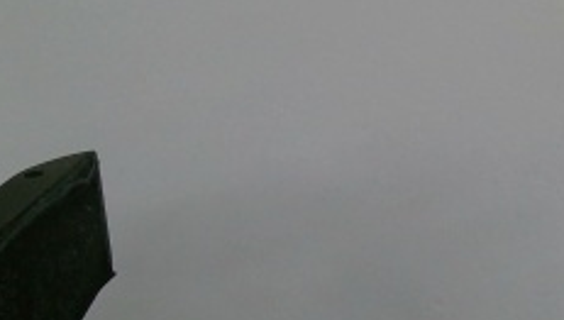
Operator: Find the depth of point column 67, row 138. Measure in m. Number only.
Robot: 0.19
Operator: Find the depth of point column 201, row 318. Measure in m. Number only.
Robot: 0.14
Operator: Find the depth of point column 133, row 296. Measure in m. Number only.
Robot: 0.15
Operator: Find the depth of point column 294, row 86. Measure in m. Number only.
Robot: 0.20
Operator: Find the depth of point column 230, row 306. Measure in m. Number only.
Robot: 0.15
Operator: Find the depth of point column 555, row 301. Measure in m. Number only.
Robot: 0.14
